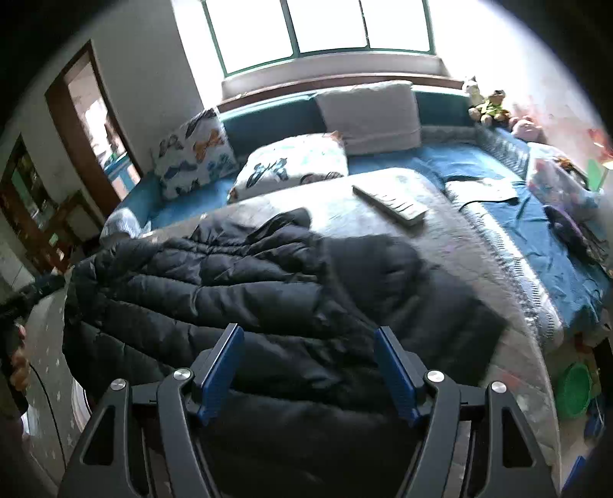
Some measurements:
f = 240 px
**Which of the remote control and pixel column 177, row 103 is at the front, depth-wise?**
remote control

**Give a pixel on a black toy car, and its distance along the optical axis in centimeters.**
No black toy car visible

